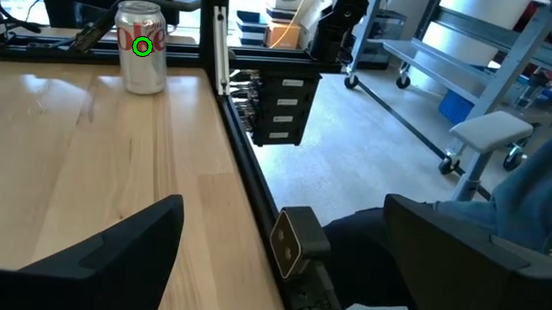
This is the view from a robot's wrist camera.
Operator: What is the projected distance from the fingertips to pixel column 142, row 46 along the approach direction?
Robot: 34.9 centimeters
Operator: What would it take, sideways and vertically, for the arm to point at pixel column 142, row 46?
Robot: 16.0 centimeters to the left / 4.9 centimeters up
